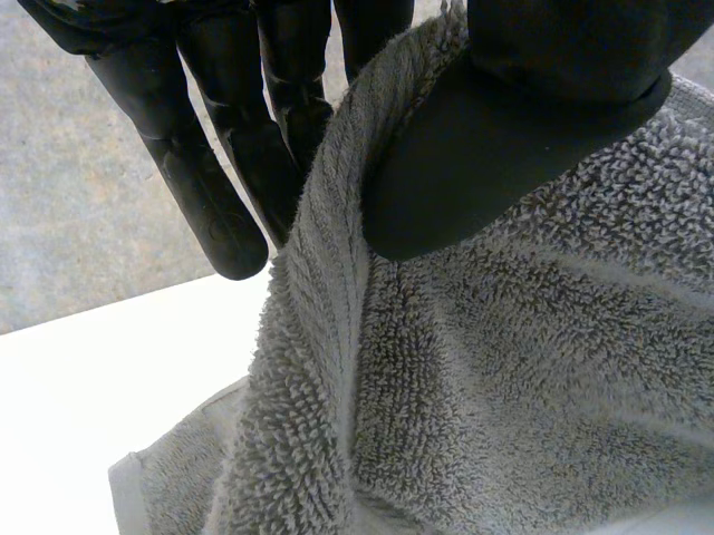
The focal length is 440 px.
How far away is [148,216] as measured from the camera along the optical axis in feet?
1.900

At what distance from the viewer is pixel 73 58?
50.1cm

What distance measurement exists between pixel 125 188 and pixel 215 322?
227mm

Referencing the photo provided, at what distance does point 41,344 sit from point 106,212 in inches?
6.95

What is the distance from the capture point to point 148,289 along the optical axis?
605 mm

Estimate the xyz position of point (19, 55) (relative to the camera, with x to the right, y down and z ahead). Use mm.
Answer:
(-376, -240, 483)

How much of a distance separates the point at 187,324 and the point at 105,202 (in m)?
0.206

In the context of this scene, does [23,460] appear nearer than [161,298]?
Yes

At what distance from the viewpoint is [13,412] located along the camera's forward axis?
38.5cm

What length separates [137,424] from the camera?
34.5 centimetres

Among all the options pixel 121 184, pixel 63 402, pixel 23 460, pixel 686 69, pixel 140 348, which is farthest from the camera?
pixel 686 69

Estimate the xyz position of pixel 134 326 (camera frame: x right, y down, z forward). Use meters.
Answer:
(-0.265, 0.065, 0.516)

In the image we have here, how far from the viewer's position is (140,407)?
36.4 centimetres

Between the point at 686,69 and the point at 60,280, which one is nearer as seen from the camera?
the point at 60,280

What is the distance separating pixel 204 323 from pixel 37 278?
247 millimetres

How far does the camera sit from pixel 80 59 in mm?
503

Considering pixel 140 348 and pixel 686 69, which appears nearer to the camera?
pixel 140 348

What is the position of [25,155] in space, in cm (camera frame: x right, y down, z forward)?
(-39.2, -13.7, 51.1)

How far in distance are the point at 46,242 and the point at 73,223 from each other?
39mm

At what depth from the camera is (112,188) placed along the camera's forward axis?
0.553 m

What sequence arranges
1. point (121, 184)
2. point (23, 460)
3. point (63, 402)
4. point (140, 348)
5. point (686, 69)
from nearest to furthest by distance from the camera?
point (23, 460) → point (63, 402) → point (140, 348) → point (121, 184) → point (686, 69)

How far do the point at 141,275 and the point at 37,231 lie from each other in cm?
12.9

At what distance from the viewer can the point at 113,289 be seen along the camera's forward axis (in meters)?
0.588
